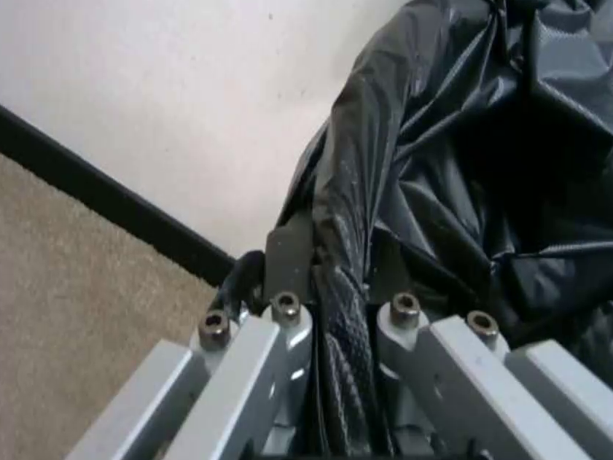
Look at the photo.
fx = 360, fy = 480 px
From this vantage point, how far off is point [562, 76]?
(1) 17 cm
(2) 8 cm
1
I need to know if point [24, 62] is closer than 88 cm to the camera.
(1) Yes
(2) No
1
Is point [87, 220] nearer than 70 cm to the camera or not?
(1) No
(2) Yes
2
